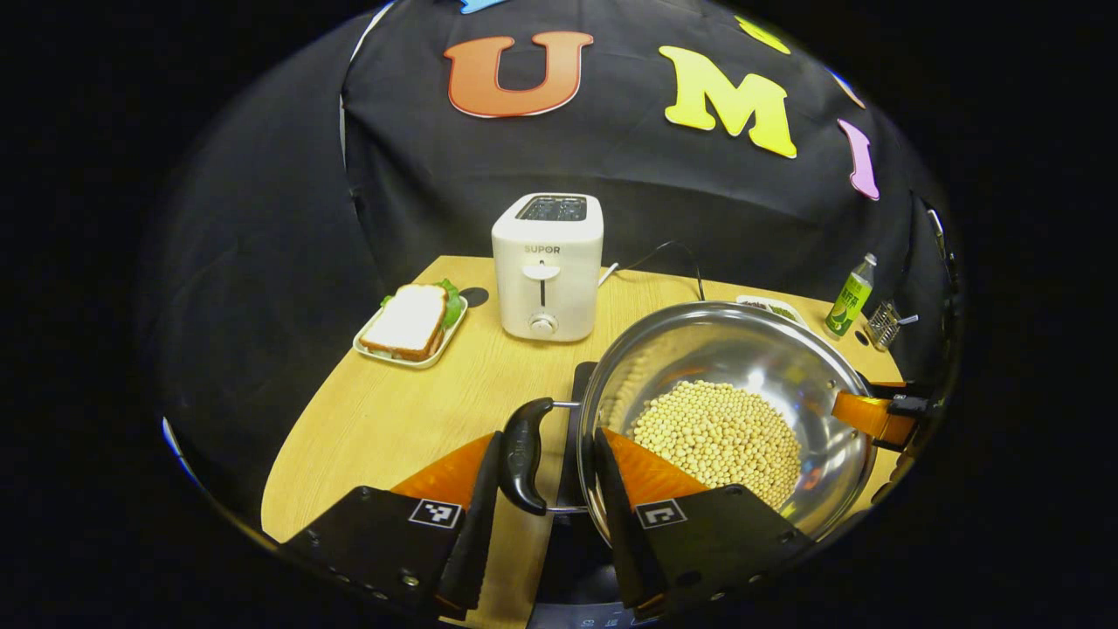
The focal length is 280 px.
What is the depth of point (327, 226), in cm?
45.5
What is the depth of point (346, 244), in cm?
52.3
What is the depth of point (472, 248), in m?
0.645
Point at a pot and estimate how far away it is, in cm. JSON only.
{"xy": [716, 342], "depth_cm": 22.8}
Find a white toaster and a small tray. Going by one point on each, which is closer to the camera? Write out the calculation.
White toaster: pixel (548, 228), depth ≈ 29.4 cm
Small tray: pixel (382, 356), depth ≈ 37.5 cm
Depths: 29.4 < 37.5
Closer to the camera: white toaster
